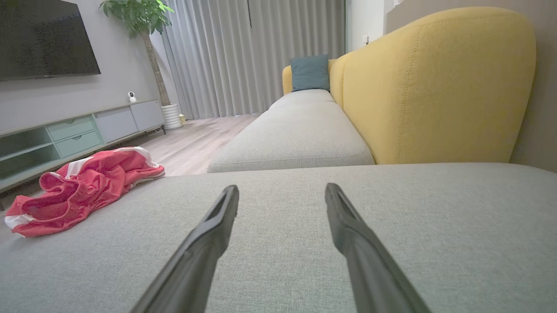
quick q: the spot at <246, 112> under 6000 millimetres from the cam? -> yes
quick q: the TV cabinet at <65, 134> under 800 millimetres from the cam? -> no
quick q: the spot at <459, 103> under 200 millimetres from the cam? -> no
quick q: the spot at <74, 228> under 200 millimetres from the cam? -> no
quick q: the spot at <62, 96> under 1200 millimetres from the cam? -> no
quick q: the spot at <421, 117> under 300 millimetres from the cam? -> no
